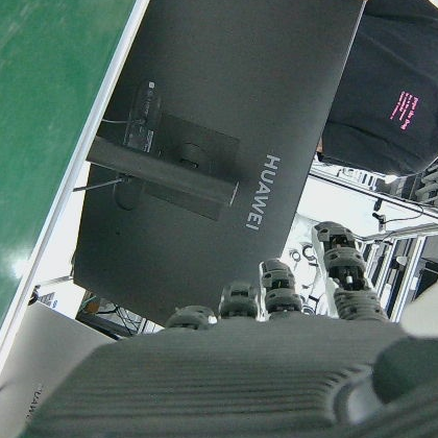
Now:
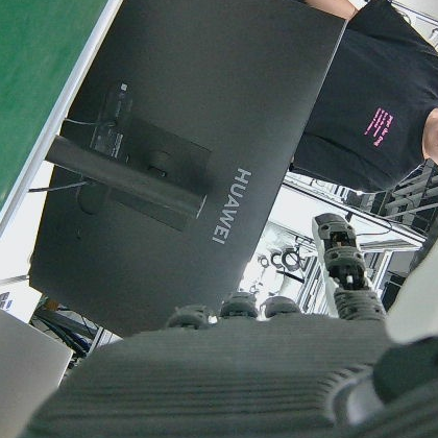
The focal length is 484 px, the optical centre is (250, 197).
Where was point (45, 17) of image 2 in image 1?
[86, 10]
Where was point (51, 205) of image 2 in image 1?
[90, 204]
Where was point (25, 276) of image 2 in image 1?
[68, 277]
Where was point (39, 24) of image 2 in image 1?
[81, 17]
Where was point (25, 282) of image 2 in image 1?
[69, 281]
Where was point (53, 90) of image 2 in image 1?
[95, 80]
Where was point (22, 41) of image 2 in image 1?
[67, 33]
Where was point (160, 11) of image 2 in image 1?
[181, 8]
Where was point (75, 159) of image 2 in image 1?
[110, 156]
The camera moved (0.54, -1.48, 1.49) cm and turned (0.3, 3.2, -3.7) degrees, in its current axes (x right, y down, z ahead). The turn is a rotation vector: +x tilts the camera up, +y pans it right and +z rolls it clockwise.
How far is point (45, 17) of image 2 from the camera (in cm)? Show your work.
Match in image 1: (86, 10)
Lens distortion: small
With the camera's turn undone = (86, 10) rotated by (-0.3, -3.2, 3.7) degrees = (68, -2)
Disparity in x = 68 - 45 = 23 px
Pixels from centre = 68 - 250 = -182 px
Depth = (focal length * move right - pixels from centre * move ahead) / disparity = (484 * 0.54 - (-182) * 1.49) / 23 = (261.36 - (-271.18)) / 23 = 532.54 / 23 = 23.2 cm
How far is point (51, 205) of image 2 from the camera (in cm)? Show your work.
Match in image 1: (90, 204)
Lens distortion: small
With the camera's turn undone = (90, 204) rotated by (-0.3, -3.2, 3.7) degrees = (59, 195)
Disparity in y = 195 - 205 = -10 px
Pixels from centre = 195 - 197 = -2 px
Depth = (focal length * move down - pixels from centre * move ahead) / disparity = (484 * (-1.48) - (-2) * 1.49) / (-10) = (-716.32 - (-2.98)) / (-10) = -713.34 / (-10) = 71.3 cm
